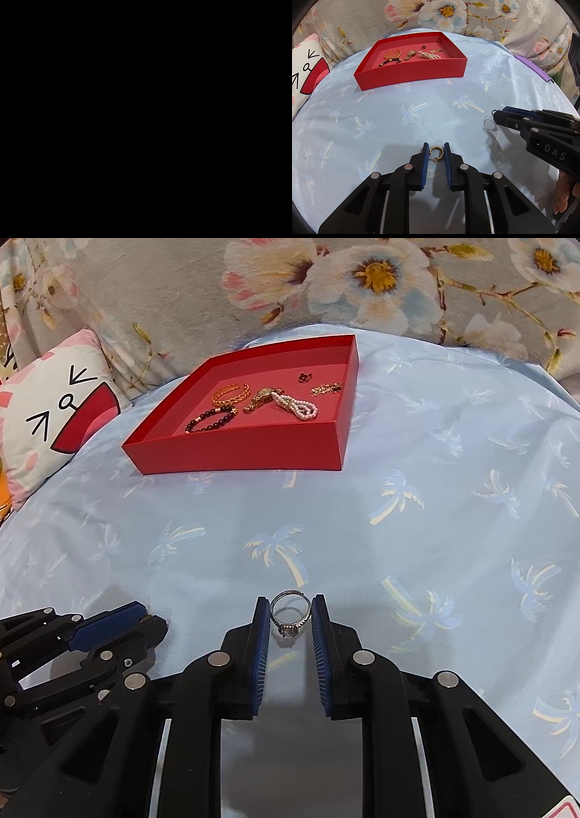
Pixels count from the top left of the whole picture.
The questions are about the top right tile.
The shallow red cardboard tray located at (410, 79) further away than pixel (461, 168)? Yep.
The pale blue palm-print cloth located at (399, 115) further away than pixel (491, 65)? Nope.
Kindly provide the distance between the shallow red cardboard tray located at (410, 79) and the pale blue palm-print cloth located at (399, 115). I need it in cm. 9.4cm.
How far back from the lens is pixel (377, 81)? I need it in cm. 19.9cm.
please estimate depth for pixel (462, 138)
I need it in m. 0.138m.
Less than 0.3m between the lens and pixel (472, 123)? Yep.
